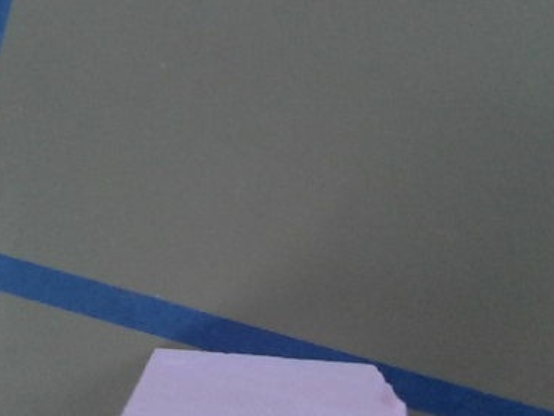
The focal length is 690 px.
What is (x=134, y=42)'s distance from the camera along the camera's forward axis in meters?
0.182

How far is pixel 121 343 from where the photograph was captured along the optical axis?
186 millimetres

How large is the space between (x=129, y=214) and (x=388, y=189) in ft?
0.229

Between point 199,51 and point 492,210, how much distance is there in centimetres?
8.9

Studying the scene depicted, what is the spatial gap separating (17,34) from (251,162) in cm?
7.2

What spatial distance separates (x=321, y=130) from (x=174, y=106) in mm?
40

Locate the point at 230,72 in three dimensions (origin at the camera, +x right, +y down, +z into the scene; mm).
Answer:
(-12, -36, 184)

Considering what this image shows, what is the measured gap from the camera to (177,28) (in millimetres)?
183

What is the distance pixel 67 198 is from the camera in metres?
0.183

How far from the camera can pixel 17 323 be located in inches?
7.28

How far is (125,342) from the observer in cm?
18.6

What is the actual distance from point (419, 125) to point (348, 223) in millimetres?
32

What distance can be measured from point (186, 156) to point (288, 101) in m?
0.031

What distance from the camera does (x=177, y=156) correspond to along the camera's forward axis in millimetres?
184

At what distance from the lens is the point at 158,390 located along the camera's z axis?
148mm

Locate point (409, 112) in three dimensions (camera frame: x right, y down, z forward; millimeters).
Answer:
(35, -25, 187)

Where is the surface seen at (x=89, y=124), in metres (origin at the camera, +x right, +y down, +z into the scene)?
(-0.050, -0.023, 0.183)

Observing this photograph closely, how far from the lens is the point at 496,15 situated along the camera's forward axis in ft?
0.611
